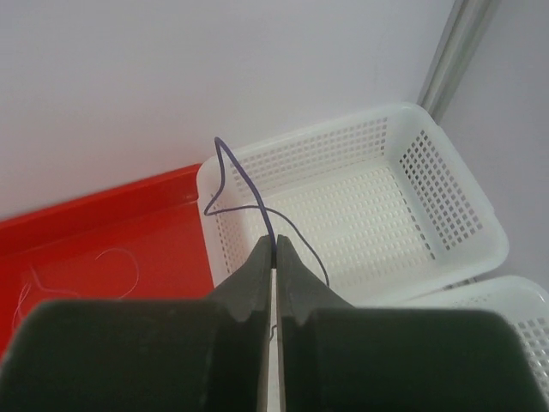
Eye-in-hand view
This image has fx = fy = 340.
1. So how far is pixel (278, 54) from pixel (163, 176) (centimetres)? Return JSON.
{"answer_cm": 25.6}
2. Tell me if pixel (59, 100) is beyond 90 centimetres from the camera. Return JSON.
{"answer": false}
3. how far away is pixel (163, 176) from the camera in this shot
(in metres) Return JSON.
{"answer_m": 0.517}
